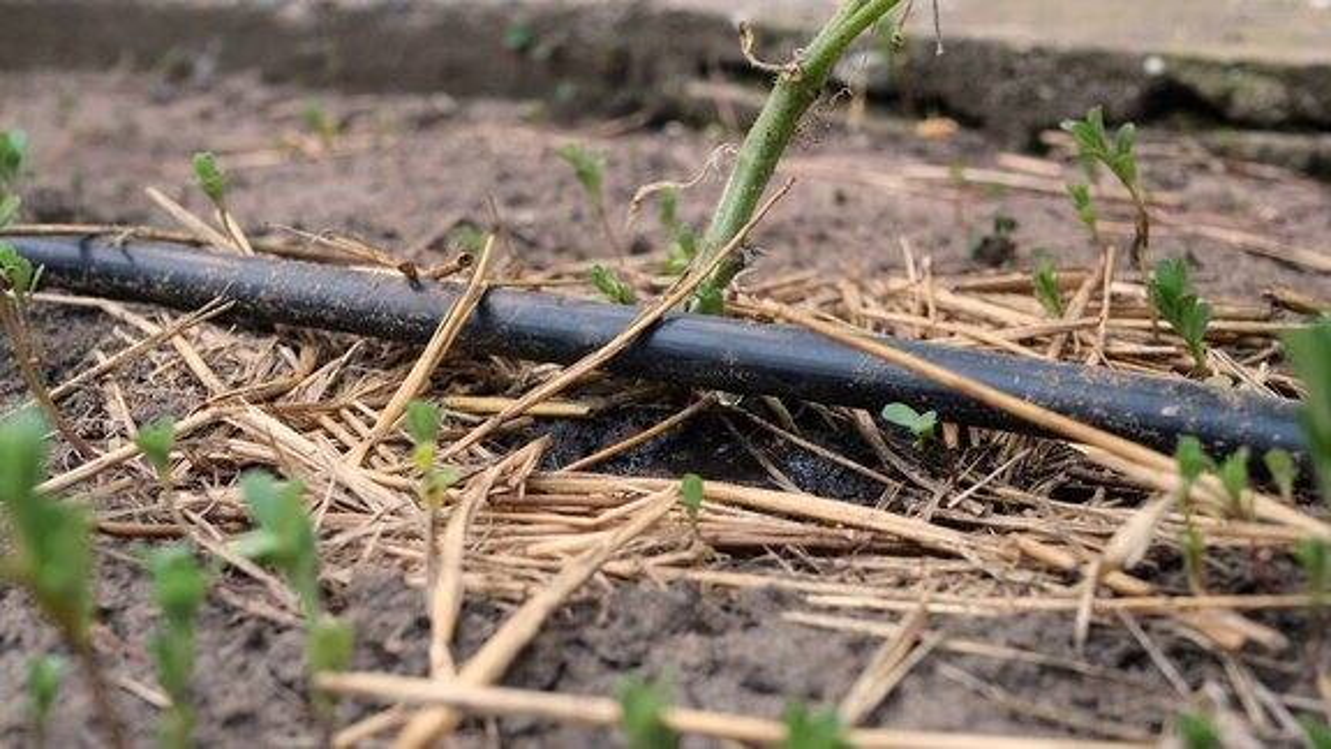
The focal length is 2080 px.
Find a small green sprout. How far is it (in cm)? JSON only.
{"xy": [299, 572], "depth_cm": 40.9}
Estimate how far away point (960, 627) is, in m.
0.44
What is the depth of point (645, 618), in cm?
44.9
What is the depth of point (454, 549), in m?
0.47
